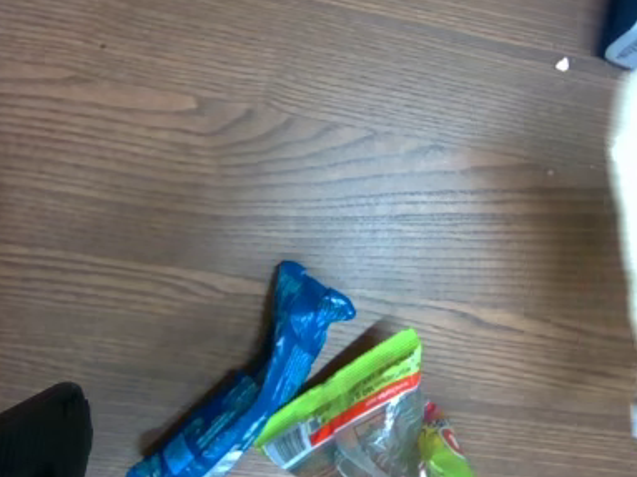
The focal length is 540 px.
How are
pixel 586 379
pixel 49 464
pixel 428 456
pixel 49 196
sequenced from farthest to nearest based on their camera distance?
1. pixel 586 379
2. pixel 49 196
3. pixel 428 456
4. pixel 49 464

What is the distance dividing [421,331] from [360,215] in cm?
10.0

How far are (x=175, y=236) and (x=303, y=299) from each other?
4.04 inches

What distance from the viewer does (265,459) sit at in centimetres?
39.7

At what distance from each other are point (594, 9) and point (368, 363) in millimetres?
339

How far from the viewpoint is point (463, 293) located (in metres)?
0.409

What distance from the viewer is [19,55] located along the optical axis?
38.4cm

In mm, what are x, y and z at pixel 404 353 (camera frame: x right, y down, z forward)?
(57, 75, 353)

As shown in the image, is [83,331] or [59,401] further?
[83,331]

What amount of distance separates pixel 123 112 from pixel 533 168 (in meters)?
0.309

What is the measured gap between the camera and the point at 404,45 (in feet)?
1.331

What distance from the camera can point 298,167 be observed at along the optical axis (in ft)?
1.309

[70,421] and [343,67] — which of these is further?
[343,67]

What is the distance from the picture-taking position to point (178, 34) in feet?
1.287

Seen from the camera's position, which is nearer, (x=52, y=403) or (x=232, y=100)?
(x=52, y=403)

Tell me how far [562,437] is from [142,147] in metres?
0.390

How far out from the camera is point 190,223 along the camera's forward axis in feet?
1.289

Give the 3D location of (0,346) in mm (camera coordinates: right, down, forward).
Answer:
(-212, 72, 383)

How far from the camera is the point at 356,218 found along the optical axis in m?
0.402

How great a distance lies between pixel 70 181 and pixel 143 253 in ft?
0.227

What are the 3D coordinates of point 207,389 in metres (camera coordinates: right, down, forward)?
(-0.078, 0.107, 0.394)

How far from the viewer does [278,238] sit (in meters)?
0.398

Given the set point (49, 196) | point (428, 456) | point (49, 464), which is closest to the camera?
point (49, 464)
